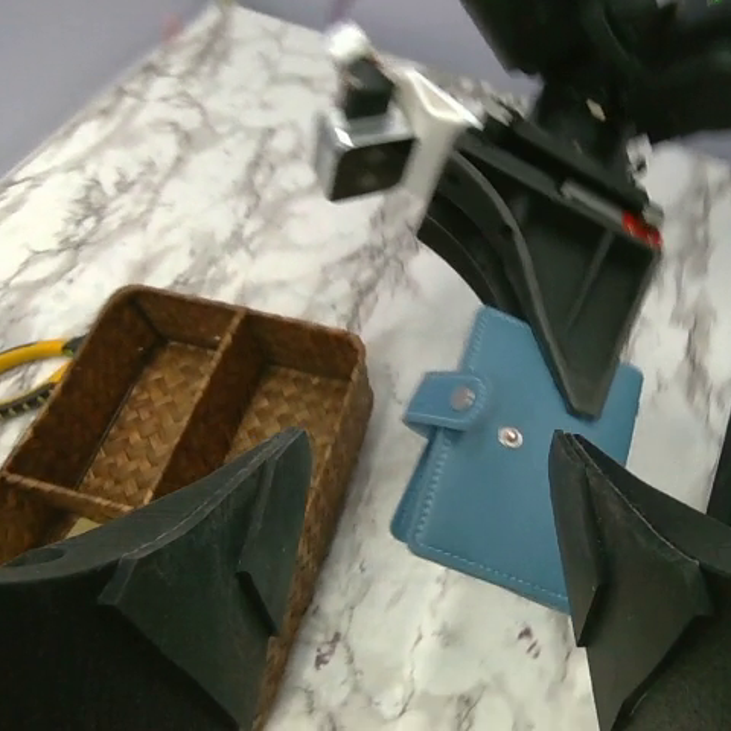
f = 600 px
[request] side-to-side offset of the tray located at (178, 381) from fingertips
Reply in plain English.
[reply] Probably 0.215 m to the left.
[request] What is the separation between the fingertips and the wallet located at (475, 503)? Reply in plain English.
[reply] That's about 0.062 m.
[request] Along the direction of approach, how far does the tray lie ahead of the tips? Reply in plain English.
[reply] Around 0.219 m forward.
